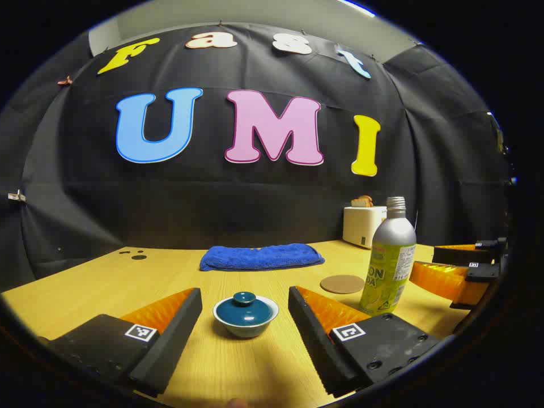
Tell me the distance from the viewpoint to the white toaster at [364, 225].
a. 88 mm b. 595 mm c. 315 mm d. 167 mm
b
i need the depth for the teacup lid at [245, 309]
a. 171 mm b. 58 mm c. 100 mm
a
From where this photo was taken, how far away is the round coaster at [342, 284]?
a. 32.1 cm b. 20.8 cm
a
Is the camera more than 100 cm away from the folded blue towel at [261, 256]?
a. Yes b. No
b
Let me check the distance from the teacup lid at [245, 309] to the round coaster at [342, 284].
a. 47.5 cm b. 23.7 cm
b
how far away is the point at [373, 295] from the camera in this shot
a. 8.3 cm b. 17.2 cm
b
